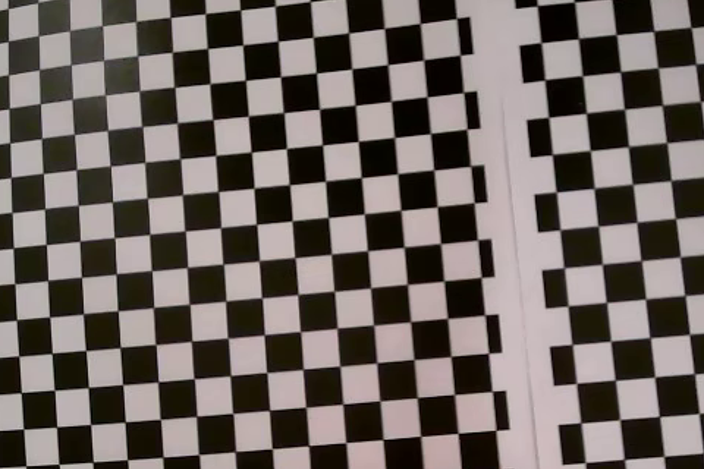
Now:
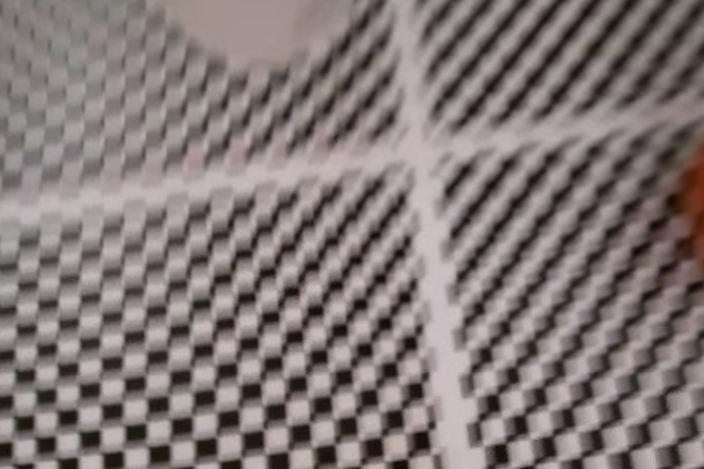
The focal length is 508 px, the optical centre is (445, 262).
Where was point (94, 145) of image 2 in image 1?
out of view
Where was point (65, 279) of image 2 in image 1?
out of view
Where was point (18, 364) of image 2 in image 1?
out of view
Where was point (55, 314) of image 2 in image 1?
out of view
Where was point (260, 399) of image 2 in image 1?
[212, 296]
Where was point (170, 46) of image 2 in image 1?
out of view
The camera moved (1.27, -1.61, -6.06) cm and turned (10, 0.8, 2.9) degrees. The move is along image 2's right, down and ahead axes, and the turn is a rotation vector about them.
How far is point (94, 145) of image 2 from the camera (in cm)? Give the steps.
Same point in image 1: out of view, so can't triangulate
Estimated depth ≈ 14.9 cm
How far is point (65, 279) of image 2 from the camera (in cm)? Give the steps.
Same point in image 1: out of view, so can't triangulate
Estimated depth ≈ 14.3 cm
